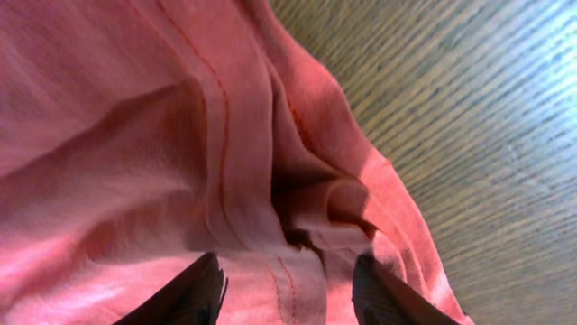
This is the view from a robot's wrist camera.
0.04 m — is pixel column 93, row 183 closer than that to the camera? No
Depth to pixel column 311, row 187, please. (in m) 0.08
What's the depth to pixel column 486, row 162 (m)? 0.07
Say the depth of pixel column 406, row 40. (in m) 0.06
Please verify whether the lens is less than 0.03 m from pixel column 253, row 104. No
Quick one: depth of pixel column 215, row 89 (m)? 0.07
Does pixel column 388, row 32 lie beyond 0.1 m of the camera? No
